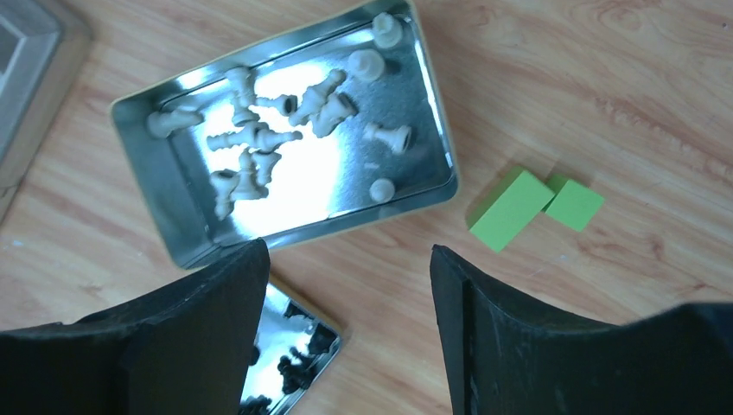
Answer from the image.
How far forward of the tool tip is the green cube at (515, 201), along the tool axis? 6.4 cm.
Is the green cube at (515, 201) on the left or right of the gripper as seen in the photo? Right.
